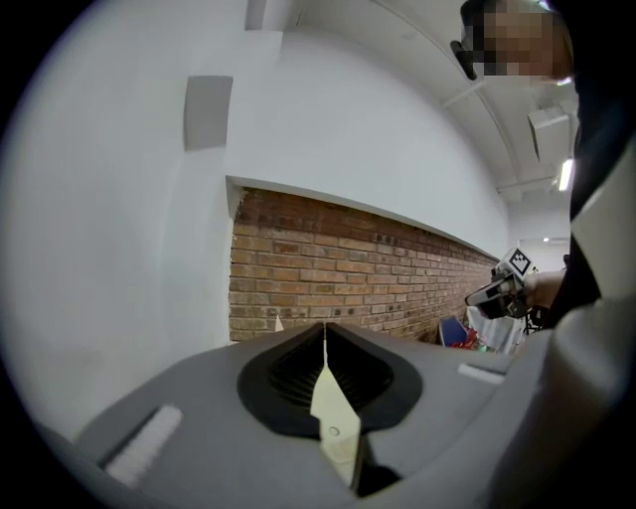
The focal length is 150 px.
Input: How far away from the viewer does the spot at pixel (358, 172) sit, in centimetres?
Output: approximately 58 cm
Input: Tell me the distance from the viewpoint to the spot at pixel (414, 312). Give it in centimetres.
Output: approximately 92 cm
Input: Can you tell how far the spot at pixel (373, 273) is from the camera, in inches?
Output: approximately 31 in
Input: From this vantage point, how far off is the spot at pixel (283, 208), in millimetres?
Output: approximately 641 mm
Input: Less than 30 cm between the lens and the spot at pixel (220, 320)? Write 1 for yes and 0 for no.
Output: 0
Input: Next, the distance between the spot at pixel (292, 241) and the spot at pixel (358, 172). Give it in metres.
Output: approximately 0.42 m
